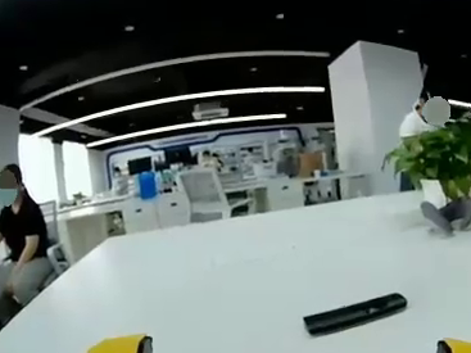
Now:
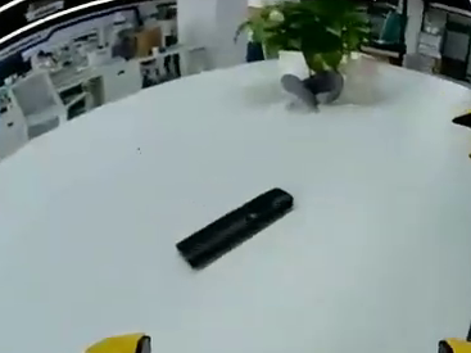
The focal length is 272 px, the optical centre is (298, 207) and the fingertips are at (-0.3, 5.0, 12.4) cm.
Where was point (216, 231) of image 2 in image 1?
[337, 315]
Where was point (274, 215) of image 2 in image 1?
[388, 311]
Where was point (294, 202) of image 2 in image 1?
[408, 304]
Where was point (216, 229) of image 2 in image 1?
[338, 313]
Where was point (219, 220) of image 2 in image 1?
[342, 308]
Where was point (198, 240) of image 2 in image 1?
[321, 318]
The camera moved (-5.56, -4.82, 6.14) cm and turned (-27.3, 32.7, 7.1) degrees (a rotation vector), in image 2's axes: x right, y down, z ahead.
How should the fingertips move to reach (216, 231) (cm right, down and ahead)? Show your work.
In image 1: (337, 315)
Lens distortion: too large to triangulate
Estimated depth ≈ 28.4 cm
Right of the camera ≈ -8.9 cm
Down from the camera ≈ 2.6 cm
From the fingertips = (right, down, depth) - fingertips = (-8.9, 2.6, 28.4) - (-0.3, 5.0, 12.4) = (-8.6, -2.4, 16.0) cm
Would closing now pinch that exact spot? no
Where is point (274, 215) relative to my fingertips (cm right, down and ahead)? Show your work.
In image 1: (388, 311)
Lens distortion: too large to triangulate
Estimated depth ≈ 31.7 cm
Right of the camera = (x - centre x) · depth / focal length = (274 - 298) · 31.7 / 272 = -2.8 cm
Down from the camera = (y - centre y) · depth / focal length = (215 - 207) · 31.7 / 272 = 0.9 cm
From the fingertips = (right, down, depth) - fingertips = (-2.8, 0.9, 31.7) - (-0.3, 5.0, 12.4) = (-2.5, -4.1, 19.3) cm
Would closing now pinch that exact spot? no
